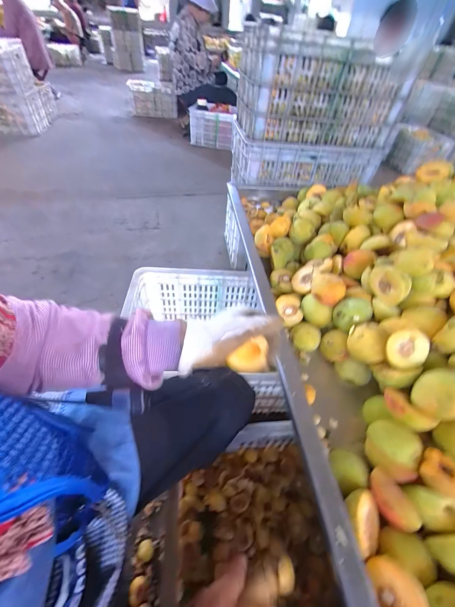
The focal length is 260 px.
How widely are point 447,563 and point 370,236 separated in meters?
0.498

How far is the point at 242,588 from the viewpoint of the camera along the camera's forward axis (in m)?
0.268

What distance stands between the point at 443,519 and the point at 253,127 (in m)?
1.028

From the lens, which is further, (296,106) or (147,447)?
(296,106)

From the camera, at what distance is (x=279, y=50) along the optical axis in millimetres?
756

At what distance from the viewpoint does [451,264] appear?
45.1 cm

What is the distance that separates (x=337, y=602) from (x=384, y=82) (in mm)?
1235

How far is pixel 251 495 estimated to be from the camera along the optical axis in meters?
0.504

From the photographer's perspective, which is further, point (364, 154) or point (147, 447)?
point (364, 154)

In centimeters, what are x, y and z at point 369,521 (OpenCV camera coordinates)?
(15.9, 24.3, 29.5)

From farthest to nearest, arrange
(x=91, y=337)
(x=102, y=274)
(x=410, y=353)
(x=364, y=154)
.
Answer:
(x=102, y=274) → (x=364, y=154) → (x=410, y=353) → (x=91, y=337)

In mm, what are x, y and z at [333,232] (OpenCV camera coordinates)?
(240, -160, 600)

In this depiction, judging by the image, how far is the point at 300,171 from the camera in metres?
0.981

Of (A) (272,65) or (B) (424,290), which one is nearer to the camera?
(B) (424,290)

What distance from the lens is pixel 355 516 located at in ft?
0.932

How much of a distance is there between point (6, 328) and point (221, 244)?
1.219 meters

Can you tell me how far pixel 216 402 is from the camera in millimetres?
351

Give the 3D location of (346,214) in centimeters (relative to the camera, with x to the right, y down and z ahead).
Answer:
(27.1, -20.3, 60.3)

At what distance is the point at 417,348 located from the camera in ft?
1.217

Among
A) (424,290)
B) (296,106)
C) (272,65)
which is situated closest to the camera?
(424,290)

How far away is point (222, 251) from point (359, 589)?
124.6 cm

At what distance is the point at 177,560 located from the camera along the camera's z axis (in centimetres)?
42.1

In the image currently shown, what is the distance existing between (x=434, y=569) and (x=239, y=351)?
0.297 meters
